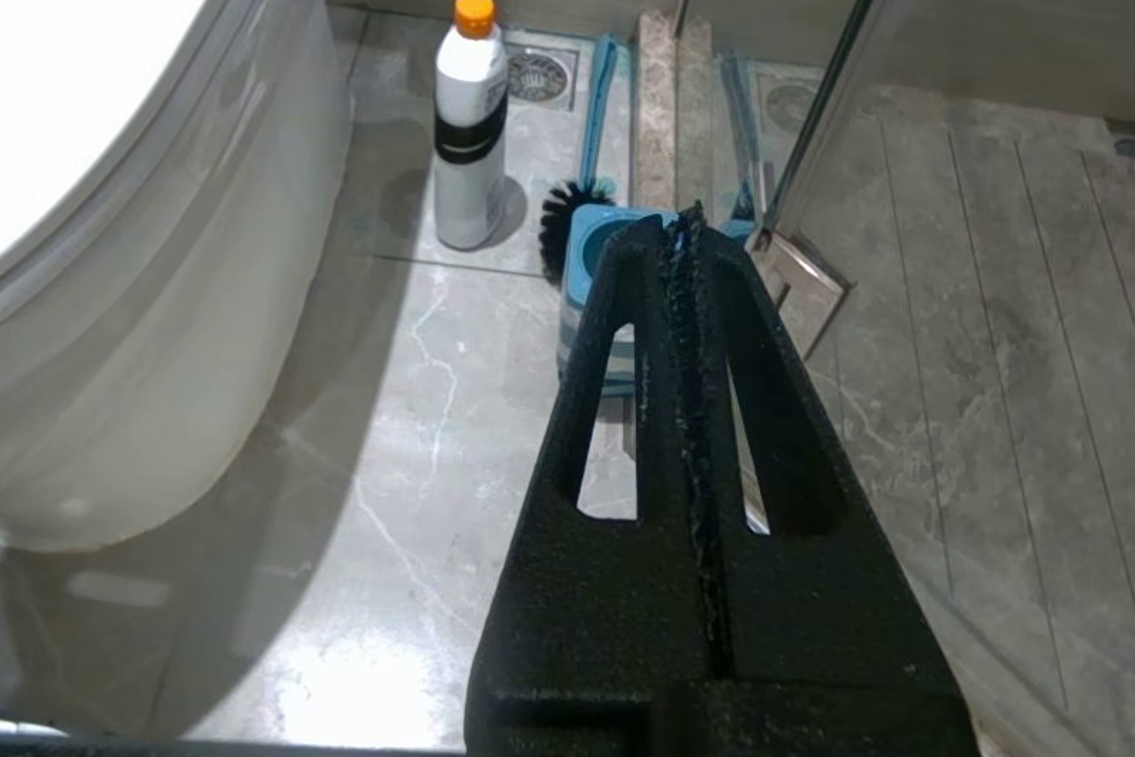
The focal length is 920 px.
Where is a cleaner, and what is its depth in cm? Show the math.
Location: (472, 54)
Edges: (435, 118), (505, 120)
Size in the image = √((505 - 435)² + (120 - 118)²) = 70 px
True size ≈ 6.1 cm
Distance from the camera = focal length · true size / size in the image = 920 · 6.1 / 70 = 80.2 cm
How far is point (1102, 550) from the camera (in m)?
0.76
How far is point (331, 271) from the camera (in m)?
0.88
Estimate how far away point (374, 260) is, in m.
0.89
